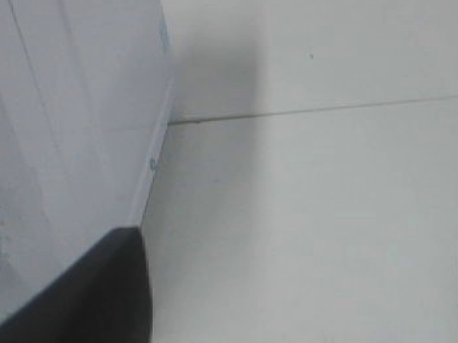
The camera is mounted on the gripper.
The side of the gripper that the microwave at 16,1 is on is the left.
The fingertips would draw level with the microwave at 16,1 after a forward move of 0.17 m.
